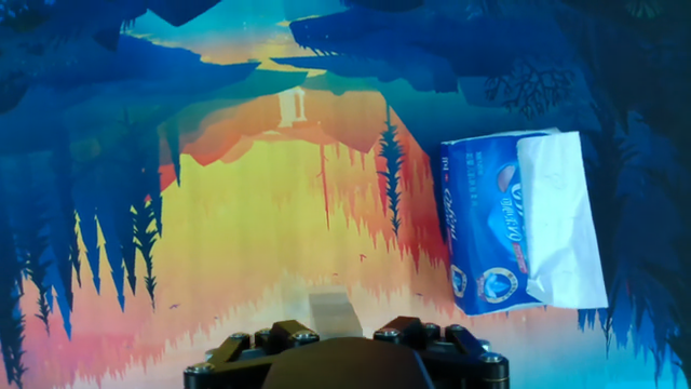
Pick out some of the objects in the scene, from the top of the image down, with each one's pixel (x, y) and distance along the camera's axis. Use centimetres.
1. blue tissue pack: [484, 208]; 37.6 cm
2. white tissue: [565, 268]; 37.9 cm

